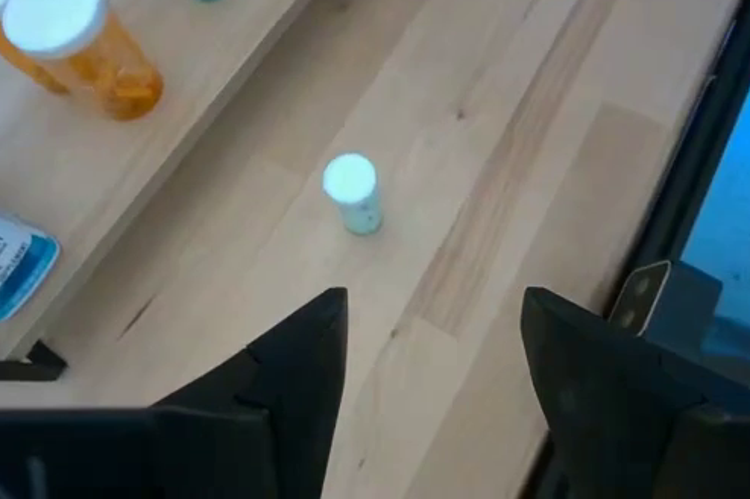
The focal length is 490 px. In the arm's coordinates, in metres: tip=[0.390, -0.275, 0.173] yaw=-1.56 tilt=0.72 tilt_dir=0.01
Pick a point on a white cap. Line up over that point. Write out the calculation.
White cap: pixel (55, 14)
Where the gripper would land: (408, 377)
Gap right in the picture: about -0.162 m
Gap up in the picture: about 0.151 m
Picture right, in the arm's axes = (cos(yaw), sin(yaw)) = (cos(-1.56), sin(-1.56)) = (0.011, -1.000)
Picture up, in the arm's axes = (-sin(yaw), cos(yaw)) = (1.000, 0.011)
Move = gap right * picture right + gap up * picture up = -0.162 * (0.011, -1.000) + 0.151 * (1.000, 0.011) = (0.149, 0.164) m
New position = tip + move = (0.390, -0.275) + (0.149, 0.164) = (0.539, -0.111) m
Length of the move = sqrt(0.149^2 + 0.164^2) = 0.222 m
Lined up before moving (within 0.02 m)? 0.222 >= 0.02, so no
